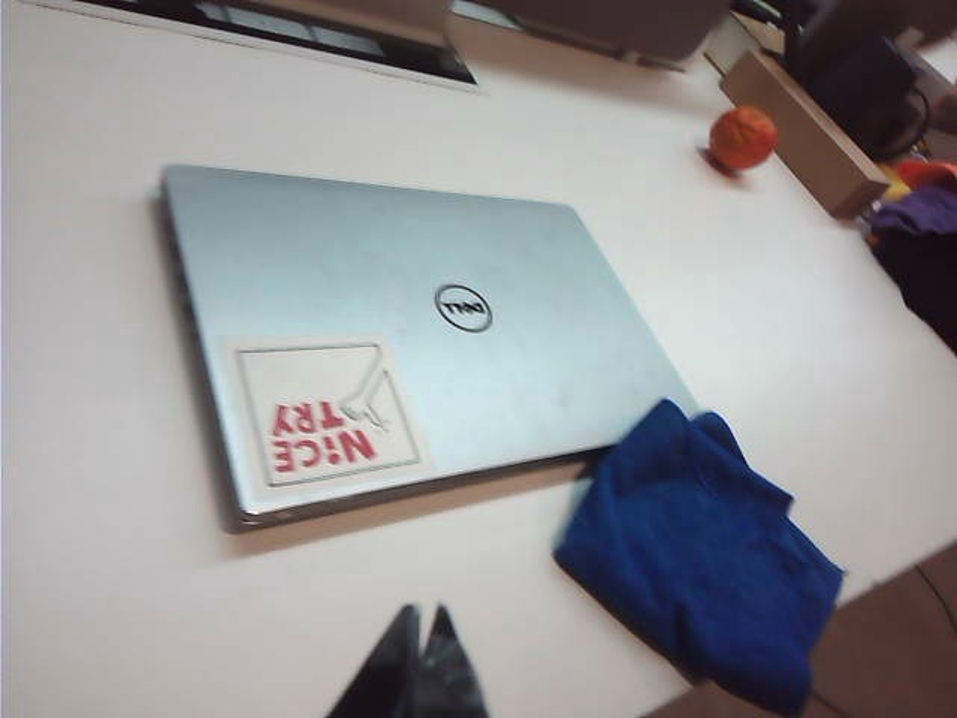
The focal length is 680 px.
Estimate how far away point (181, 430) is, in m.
0.324
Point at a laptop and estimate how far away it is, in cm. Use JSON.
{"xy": [411, 328], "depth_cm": 40.7}
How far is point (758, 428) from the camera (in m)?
0.540
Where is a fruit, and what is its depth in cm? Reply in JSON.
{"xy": [742, 138], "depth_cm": 80.8}
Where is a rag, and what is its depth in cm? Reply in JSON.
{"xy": [703, 554], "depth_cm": 40.9}
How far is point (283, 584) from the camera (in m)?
0.301
